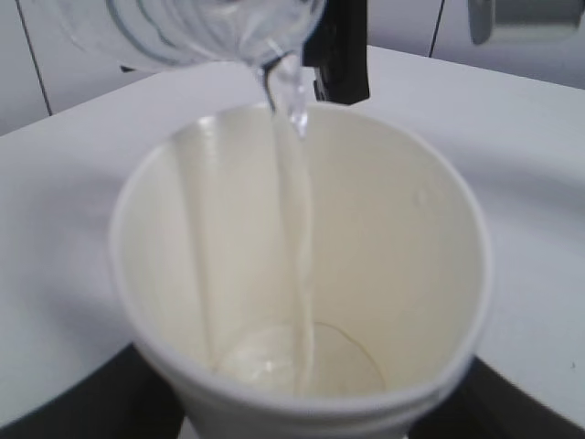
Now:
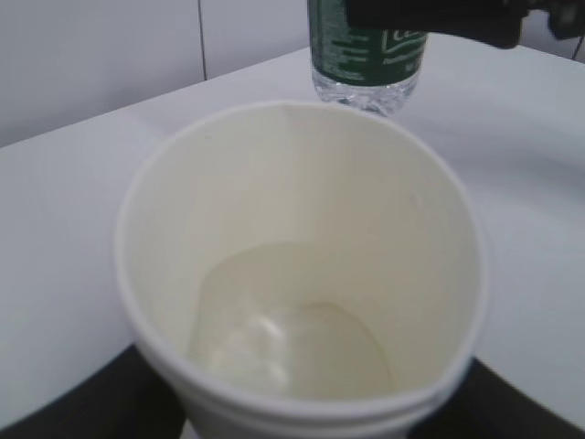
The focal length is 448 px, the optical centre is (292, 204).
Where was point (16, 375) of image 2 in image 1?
out of view
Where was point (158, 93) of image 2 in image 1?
out of view
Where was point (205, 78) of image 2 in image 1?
[50, 112]
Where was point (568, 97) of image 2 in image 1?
[419, 94]
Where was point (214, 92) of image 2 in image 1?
[55, 128]
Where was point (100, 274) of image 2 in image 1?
out of view
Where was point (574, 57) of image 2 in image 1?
[429, 54]
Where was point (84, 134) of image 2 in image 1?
out of view
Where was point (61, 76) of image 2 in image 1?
out of view
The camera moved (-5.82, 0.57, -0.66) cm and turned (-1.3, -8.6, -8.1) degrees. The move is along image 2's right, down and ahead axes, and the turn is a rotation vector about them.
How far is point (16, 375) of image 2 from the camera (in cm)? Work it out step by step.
Same point in image 1: out of view, so can't triangulate
Estimated depth ≈ 18.5 cm
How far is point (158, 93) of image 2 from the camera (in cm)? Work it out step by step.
Same point in image 1: out of view, so can't triangulate
Estimated depth ≈ 42.3 cm
